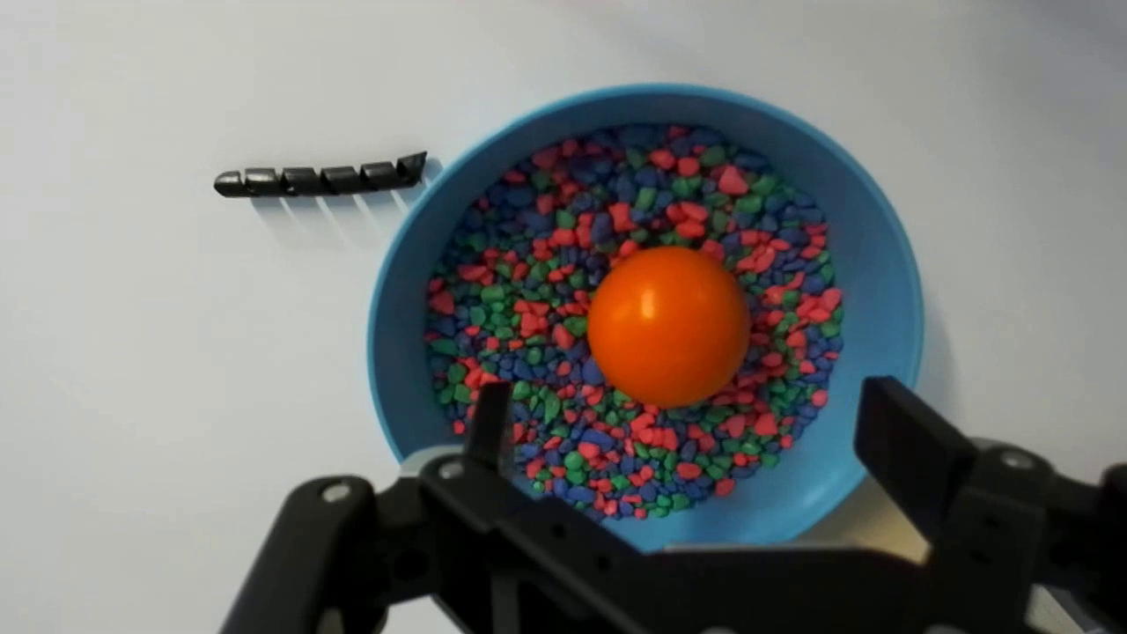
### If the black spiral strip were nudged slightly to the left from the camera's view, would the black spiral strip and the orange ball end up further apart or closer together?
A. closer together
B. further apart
B. further apart

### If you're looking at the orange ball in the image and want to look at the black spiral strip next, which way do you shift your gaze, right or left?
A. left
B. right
A. left

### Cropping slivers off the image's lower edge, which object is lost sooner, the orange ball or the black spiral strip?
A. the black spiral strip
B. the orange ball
B. the orange ball

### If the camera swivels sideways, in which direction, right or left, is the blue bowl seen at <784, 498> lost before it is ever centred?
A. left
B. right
A. left

